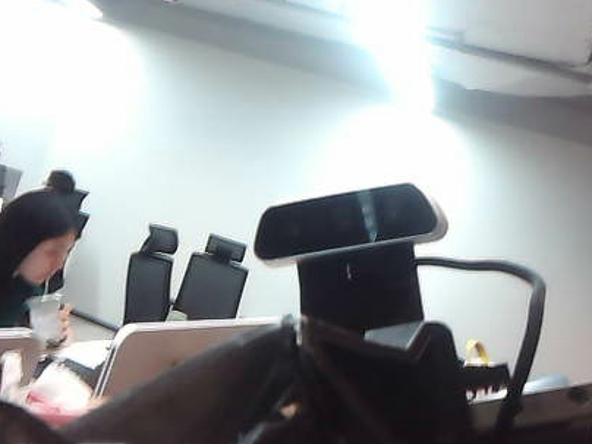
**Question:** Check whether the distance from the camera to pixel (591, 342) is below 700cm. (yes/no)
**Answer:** Yes.

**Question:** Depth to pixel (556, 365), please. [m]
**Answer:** About 4.60m.

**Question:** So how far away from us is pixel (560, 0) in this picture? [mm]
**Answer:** About 3249mm.

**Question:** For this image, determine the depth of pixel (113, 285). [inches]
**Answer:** About 219in.

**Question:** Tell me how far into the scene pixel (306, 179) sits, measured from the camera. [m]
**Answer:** About 5.31m.

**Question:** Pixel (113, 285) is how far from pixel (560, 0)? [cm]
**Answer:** About 398cm.

